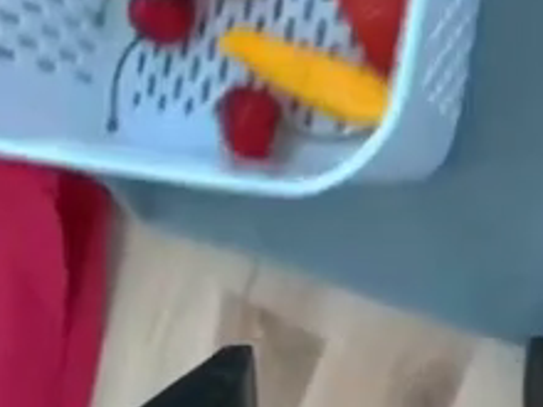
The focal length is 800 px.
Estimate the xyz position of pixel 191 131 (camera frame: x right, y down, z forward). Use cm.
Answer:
(-2.6, -2.4, 27.0)

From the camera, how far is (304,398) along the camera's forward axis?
0.841 ft

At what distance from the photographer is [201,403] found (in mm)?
85

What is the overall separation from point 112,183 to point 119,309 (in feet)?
0.148

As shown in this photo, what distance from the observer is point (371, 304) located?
0.249 meters

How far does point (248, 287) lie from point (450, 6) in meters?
0.115

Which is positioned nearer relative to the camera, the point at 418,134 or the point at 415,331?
the point at 418,134

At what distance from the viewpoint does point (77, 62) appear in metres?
0.281

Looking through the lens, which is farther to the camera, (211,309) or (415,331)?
(211,309)

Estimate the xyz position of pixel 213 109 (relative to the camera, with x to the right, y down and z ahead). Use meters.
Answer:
(-0.019, -0.031, 0.269)

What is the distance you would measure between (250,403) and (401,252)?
152 mm

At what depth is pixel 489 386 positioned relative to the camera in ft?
0.758

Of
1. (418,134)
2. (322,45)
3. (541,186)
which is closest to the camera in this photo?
(418,134)

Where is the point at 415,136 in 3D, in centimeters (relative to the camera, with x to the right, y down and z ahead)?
(3.6, -1.6, 19.8)

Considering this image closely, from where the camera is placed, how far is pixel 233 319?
26.9 cm

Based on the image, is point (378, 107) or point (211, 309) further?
point (211, 309)

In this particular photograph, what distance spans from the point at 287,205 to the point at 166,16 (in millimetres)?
74

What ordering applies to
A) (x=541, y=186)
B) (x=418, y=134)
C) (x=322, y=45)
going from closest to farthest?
(x=418, y=134) → (x=541, y=186) → (x=322, y=45)

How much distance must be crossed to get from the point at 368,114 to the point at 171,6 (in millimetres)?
77

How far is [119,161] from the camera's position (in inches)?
7.70

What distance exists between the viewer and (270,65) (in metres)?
0.252

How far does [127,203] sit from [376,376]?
108 millimetres

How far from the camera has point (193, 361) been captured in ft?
0.903
